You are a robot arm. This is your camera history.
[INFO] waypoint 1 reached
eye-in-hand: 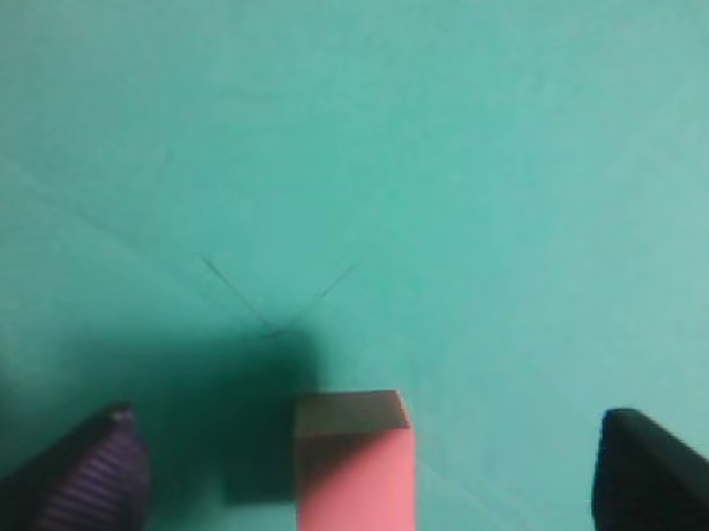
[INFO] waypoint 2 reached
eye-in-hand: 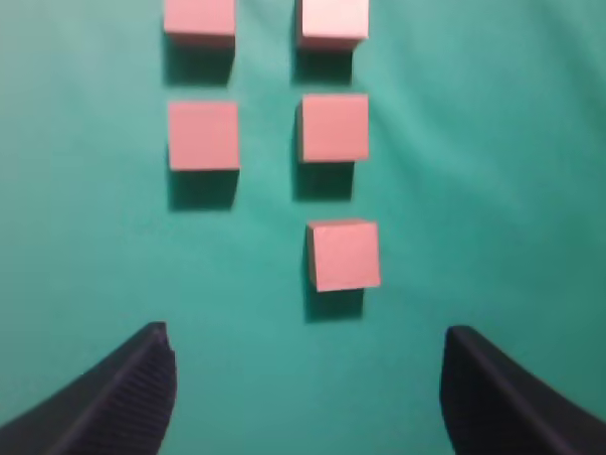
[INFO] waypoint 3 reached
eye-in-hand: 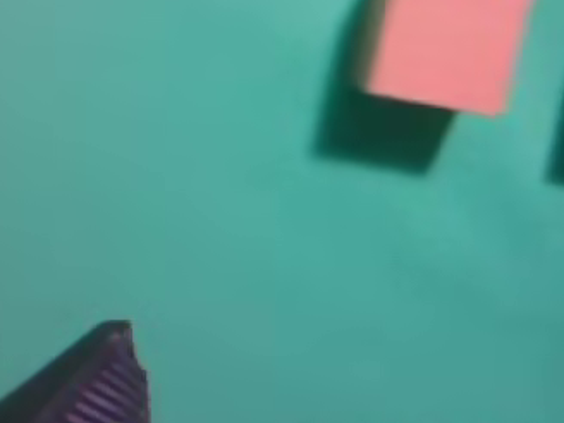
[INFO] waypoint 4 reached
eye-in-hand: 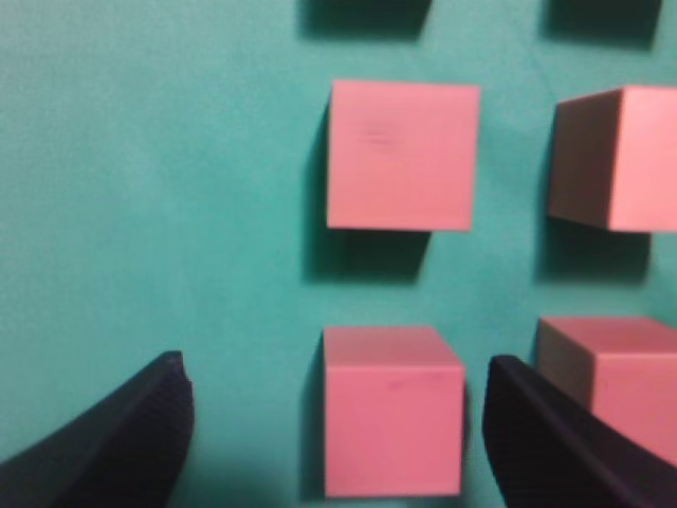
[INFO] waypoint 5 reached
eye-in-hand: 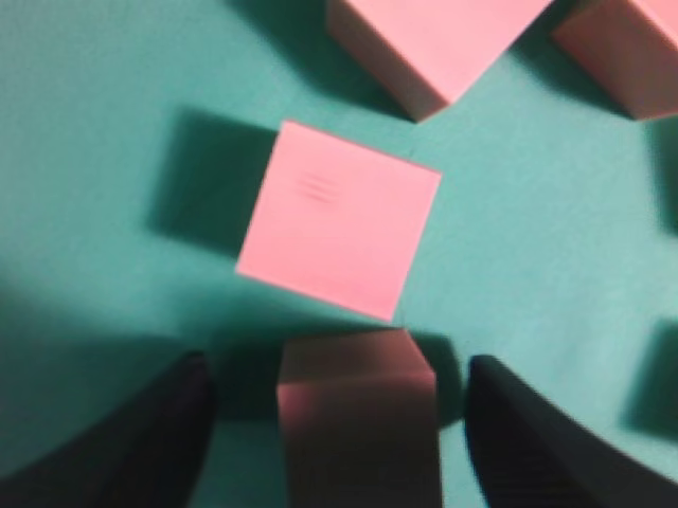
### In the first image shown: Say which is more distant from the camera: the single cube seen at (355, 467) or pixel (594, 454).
pixel (594, 454)

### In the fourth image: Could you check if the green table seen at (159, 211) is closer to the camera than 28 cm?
yes

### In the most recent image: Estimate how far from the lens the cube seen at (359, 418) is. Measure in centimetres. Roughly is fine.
roughly 10 cm

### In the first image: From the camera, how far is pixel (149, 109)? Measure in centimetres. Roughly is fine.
roughly 19 cm

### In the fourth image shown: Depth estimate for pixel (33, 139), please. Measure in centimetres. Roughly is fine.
roughly 13 cm

